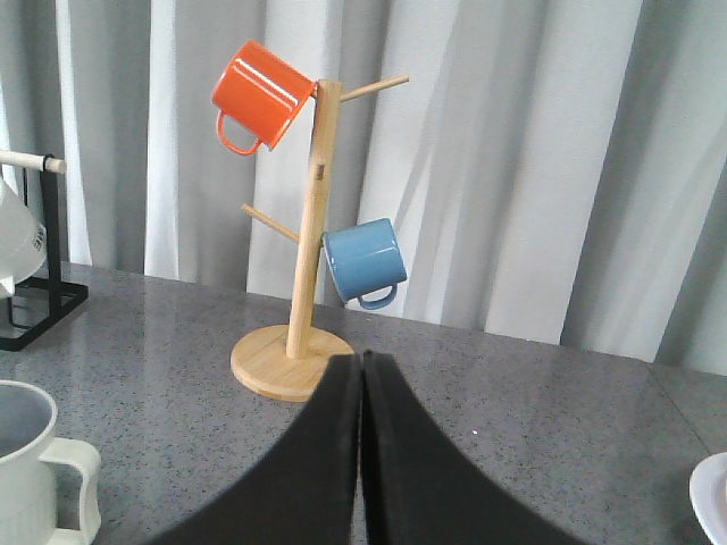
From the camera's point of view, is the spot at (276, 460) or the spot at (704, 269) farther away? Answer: The spot at (704, 269)
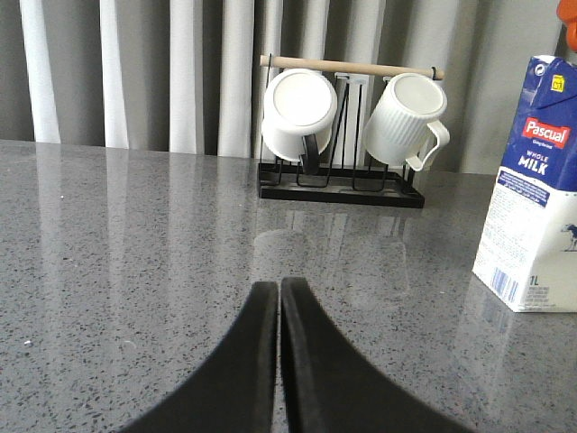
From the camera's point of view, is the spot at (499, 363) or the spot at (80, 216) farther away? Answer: The spot at (80, 216)
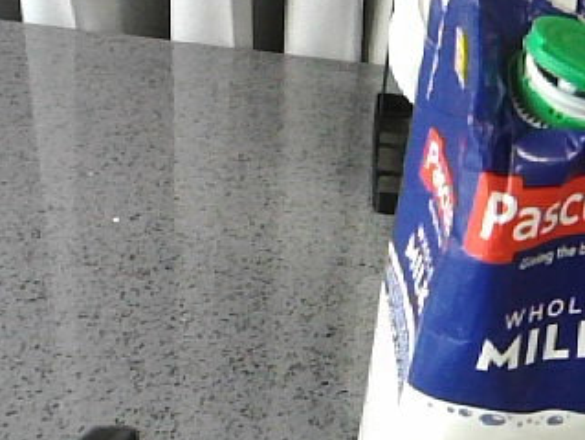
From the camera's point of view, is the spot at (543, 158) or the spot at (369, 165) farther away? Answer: The spot at (369, 165)
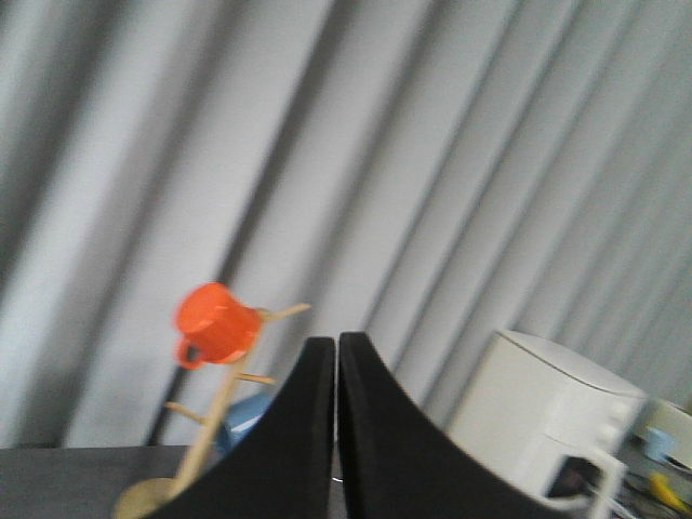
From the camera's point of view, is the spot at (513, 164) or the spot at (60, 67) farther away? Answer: The spot at (513, 164)
